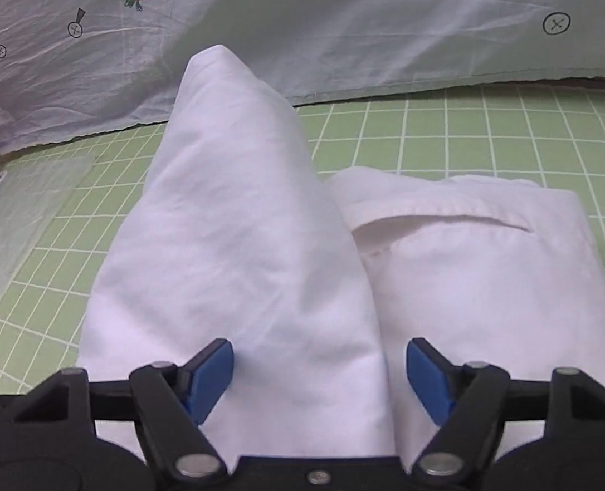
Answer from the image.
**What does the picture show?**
It shows white fabric on a green gridded surface, seen from behind a black gripper with blue pads.

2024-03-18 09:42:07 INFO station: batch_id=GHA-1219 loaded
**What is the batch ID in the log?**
The batch ID is GHA-1219.

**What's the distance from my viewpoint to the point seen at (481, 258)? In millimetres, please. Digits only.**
174

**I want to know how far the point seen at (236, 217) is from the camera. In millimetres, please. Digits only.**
154

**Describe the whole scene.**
White fabric lies on a green surface with a pale grid, with one part raised to a peak on the left and a flatter piece with a fold on the right. A pale cloth with small printed drawings hangs behind it. A black gripper with blue pads is at the bottom edge.

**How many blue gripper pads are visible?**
There are two blue gripper pads visible.

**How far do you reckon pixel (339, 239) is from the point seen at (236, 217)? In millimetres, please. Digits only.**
39

